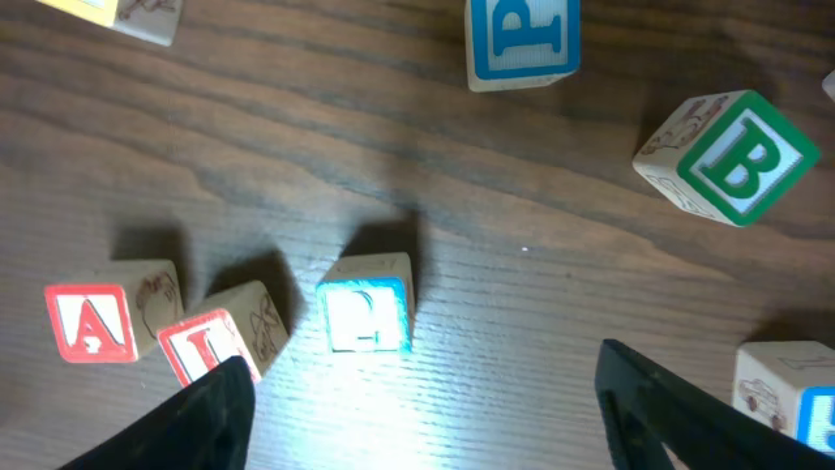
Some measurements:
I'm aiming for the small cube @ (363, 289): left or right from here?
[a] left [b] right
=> a
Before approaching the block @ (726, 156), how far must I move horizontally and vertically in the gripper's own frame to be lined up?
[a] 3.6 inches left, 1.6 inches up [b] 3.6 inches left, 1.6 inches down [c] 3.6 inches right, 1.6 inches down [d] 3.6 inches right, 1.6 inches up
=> d
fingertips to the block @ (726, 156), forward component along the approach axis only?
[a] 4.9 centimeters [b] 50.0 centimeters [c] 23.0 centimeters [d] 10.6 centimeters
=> a
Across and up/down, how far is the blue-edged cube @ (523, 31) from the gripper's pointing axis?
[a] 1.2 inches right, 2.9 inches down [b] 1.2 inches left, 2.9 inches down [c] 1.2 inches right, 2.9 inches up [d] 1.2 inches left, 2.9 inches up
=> c
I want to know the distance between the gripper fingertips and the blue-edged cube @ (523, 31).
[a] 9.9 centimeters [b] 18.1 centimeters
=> a
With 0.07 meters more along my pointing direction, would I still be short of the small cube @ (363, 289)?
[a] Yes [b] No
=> b
